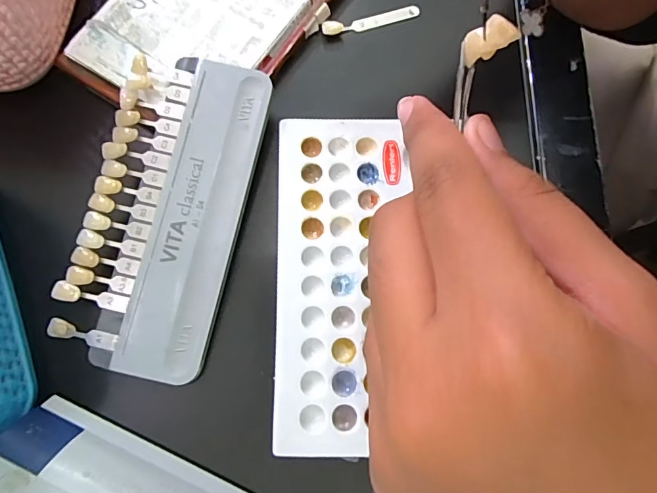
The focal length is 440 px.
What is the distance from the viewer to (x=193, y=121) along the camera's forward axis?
0.206 m

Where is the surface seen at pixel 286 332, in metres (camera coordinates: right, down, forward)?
(-0.018, 0.037, 0.191)

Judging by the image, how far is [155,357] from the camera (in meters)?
0.190

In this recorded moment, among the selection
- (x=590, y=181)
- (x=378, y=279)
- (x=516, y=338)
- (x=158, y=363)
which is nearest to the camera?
(x=516, y=338)

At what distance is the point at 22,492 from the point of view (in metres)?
0.152

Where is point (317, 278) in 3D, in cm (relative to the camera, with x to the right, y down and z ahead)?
(-0.5, 1.4, 19.8)

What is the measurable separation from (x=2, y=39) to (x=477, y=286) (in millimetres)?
225

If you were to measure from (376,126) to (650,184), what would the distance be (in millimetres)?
277

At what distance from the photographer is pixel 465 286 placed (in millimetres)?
81

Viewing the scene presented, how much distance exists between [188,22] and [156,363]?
0.549 feet

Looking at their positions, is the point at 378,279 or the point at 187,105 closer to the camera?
the point at 378,279

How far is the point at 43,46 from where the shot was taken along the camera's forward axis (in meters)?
0.212

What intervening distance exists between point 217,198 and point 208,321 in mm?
55

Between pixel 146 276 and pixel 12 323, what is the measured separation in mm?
59

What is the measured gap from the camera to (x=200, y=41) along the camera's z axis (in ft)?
0.728

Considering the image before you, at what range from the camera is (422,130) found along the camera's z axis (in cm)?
11.5

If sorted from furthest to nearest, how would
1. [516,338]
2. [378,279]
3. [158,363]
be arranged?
1. [158,363]
2. [378,279]
3. [516,338]

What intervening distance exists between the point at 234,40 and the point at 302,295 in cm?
13.3

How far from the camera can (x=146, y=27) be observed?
223mm

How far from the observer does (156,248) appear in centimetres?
19.7

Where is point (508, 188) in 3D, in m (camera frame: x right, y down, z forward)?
(0.043, -0.014, 0.105)

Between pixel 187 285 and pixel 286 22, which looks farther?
pixel 286 22

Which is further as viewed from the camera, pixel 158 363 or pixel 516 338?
pixel 158 363
